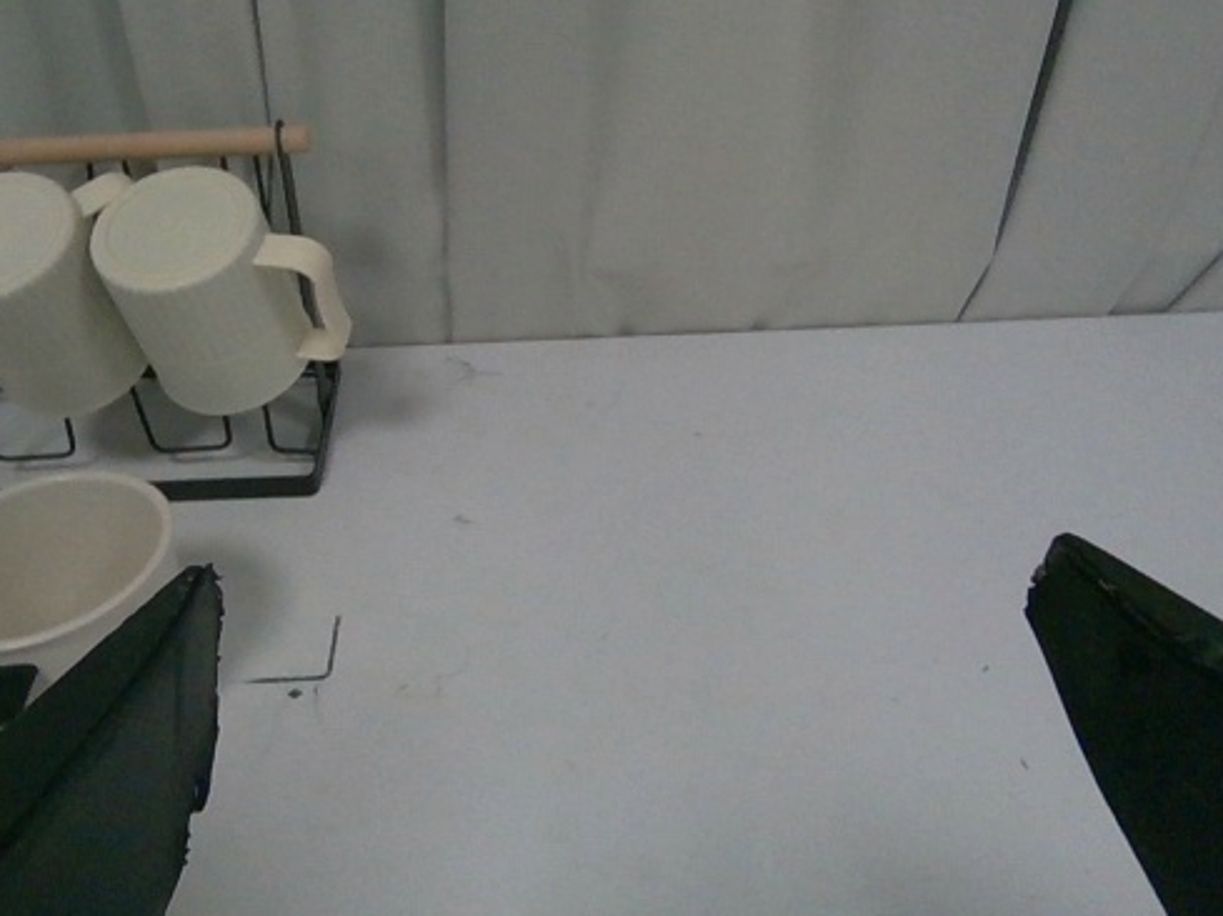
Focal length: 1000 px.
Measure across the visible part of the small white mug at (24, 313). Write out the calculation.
Actual span ≈ 11.2 cm
Edges: (11, 174), (34, 409)
Apparent span = √((34 - 11)² + (409 - 174)²) = 236 px
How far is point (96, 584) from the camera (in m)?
0.42
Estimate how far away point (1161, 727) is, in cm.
8.2
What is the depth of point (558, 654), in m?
0.43
